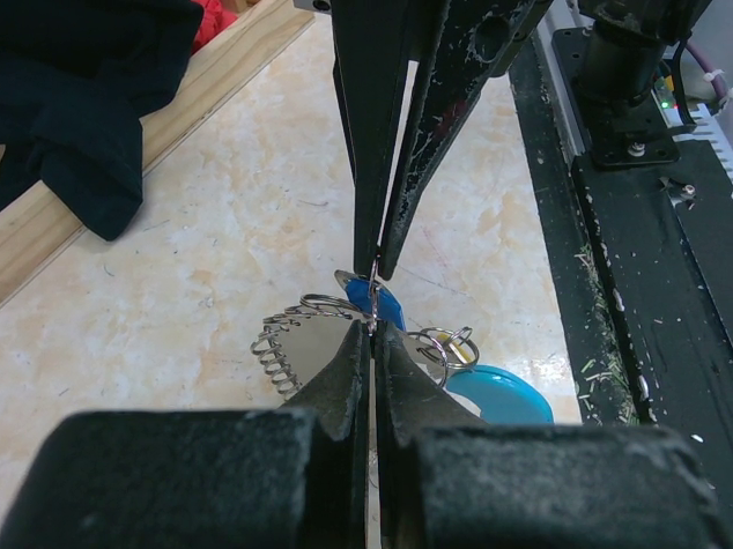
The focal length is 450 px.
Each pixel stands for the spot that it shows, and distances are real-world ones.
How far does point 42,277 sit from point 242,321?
0.620ft

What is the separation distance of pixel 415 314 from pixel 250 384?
0.13 m

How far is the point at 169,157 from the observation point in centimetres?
44.5

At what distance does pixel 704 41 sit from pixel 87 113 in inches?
22.48

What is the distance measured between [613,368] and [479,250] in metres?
0.13

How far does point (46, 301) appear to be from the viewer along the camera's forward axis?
0.37 m

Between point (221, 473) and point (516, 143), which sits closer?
point (221, 473)

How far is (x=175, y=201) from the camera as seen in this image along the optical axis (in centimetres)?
41.4

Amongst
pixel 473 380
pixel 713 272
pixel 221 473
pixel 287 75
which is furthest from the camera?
pixel 287 75

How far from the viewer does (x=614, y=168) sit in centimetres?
37.5

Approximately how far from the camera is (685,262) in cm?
32.5

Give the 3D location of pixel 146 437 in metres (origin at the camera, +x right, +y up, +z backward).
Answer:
(-0.016, -0.012, -0.033)

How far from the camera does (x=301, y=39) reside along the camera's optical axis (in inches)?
20.78

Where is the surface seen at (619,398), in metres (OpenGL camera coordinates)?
(0.171, -0.084, -0.301)

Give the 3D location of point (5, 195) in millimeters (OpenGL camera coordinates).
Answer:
(-327, 71, -409)

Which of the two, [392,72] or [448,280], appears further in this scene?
[448,280]

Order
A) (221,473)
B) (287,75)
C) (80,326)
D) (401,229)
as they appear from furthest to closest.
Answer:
(287,75), (80,326), (401,229), (221,473)

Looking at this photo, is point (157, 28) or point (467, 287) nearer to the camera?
point (467, 287)

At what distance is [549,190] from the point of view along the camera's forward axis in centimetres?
39.7

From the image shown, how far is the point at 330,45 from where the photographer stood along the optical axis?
51.6 centimetres

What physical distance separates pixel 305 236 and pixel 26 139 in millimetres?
240

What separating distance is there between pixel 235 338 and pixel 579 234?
28.7 centimetres

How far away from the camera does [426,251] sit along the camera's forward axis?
0.36 metres
